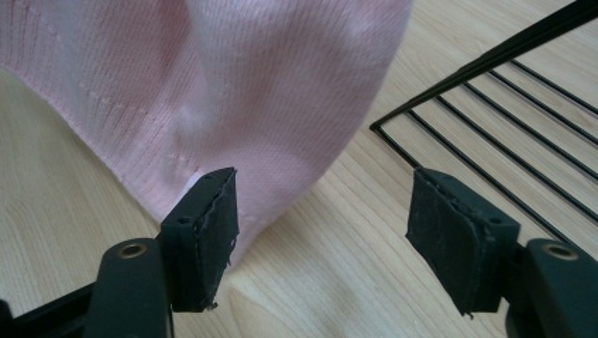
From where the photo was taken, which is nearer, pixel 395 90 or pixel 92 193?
pixel 92 193

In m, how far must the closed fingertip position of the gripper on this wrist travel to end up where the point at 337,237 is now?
0.074

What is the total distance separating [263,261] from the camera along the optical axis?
16.8 centimetres

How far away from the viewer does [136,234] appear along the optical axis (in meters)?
0.171

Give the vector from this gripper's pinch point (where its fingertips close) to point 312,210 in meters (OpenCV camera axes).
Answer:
(0.000, 0.019, 0.073)

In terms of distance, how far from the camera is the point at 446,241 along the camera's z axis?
0.081 m

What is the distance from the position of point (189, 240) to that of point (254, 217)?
9.9 centimetres

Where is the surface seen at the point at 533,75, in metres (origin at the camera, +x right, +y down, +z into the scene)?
(0.202, -0.080, 0.260)

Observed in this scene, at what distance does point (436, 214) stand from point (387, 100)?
169mm

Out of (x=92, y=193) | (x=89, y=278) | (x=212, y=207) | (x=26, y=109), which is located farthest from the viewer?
(x=26, y=109)

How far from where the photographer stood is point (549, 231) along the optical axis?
18.6 cm

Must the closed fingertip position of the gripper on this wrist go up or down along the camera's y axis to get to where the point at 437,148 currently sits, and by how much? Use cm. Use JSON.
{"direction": "up", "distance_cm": 2.1}

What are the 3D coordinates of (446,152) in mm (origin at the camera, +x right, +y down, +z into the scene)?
(104, -11, 214)

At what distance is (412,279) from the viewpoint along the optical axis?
16.7 cm

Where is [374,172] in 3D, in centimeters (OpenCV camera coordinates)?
(5.0, 0.3, 20.3)

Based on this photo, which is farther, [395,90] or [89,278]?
[395,90]

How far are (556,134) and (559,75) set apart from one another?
0.076 m

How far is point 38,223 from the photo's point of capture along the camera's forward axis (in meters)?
0.171

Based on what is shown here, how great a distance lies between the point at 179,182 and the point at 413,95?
0.610 ft

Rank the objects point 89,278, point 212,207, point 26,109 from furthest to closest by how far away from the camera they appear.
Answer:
point 26,109
point 89,278
point 212,207

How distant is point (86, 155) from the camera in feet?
0.646

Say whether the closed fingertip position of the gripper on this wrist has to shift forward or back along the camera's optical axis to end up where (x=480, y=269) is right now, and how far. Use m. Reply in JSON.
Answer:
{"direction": "back", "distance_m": 0.044}

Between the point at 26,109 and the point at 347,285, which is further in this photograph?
the point at 26,109

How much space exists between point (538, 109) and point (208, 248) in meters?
0.279

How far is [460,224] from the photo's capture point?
7.5 centimetres

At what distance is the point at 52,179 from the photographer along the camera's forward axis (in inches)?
7.33
